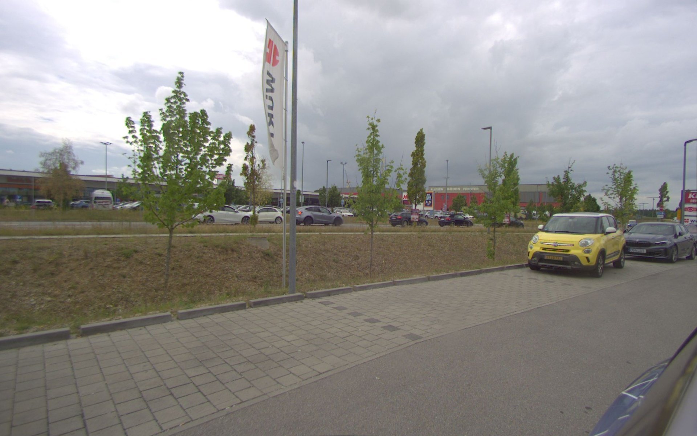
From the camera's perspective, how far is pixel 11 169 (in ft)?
199

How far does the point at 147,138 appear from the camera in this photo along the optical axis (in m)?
8.64

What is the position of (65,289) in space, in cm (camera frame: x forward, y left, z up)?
(922, 713, -185)

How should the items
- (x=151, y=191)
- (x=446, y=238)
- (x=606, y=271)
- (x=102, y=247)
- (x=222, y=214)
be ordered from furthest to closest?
(x=222, y=214) → (x=446, y=238) → (x=102, y=247) → (x=606, y=271) → (x=151, y=191)

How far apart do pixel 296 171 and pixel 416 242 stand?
1359cm

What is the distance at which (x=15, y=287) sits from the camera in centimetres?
880

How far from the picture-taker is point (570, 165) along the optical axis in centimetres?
2137

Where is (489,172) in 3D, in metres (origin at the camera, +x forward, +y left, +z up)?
(18.44, -7.43, 2.06)

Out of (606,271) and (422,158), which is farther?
(422,158)

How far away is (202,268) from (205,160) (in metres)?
4.11

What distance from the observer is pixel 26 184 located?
65.8 meters

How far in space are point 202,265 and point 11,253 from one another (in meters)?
4.73

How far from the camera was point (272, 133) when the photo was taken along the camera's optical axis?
1107 centimetres

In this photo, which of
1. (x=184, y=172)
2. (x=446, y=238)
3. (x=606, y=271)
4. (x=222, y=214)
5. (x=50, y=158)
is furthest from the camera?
(x=50, y=158)

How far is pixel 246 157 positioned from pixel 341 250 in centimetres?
814

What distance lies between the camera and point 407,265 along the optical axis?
16597 mm

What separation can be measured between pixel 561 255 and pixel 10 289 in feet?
45.2

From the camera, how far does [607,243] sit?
9.52 m

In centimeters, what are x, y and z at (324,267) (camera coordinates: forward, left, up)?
(1399, 75, -199)

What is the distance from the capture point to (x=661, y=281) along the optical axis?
8.52 metres

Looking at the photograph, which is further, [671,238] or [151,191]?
[671,238]

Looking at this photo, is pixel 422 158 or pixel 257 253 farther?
pixel 422 158

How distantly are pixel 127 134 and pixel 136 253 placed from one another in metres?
4.50
